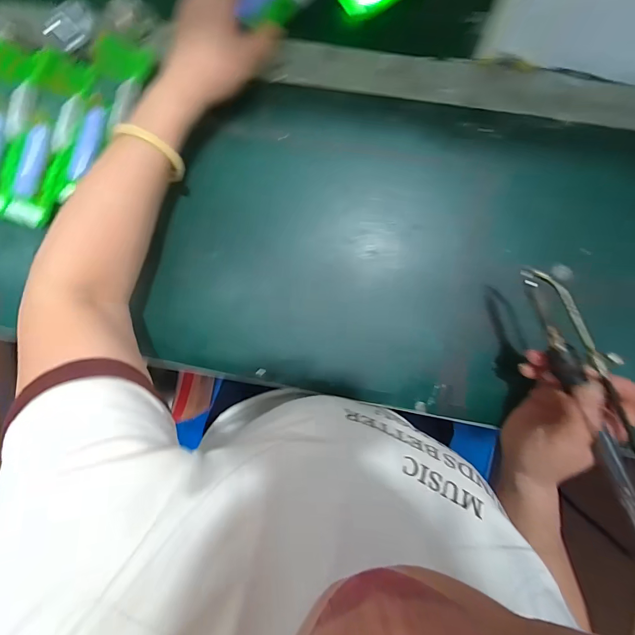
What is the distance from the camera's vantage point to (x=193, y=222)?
37.6 cm

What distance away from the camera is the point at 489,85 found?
14.46 inches

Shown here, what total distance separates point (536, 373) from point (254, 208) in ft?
0.991

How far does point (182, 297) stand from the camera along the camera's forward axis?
0.379m

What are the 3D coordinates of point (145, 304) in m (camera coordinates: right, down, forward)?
(-0.178, -0.014, 0.375)

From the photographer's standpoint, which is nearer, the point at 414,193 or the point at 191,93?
the point at 191,93

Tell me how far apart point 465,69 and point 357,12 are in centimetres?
12.1

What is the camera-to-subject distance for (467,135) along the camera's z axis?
37.4 cm

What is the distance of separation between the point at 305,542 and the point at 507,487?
0.250 m

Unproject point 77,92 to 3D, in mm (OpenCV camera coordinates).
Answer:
(-231, -217, 345)

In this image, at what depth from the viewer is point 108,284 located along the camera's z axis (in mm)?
296

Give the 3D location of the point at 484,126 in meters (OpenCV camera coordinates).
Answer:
(0.163, -0.187, 0.372)

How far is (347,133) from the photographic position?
38.2 centimetres

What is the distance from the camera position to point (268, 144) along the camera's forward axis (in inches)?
14.95

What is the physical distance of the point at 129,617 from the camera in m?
0.134

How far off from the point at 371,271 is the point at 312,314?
2.95 inches

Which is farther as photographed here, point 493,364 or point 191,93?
point 493,364

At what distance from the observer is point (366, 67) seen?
37.4 centimetres

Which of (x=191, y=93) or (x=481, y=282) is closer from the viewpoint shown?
(x=191, y=93)

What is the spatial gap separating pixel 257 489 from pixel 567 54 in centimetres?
46.9

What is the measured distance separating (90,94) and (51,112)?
0.134 feet
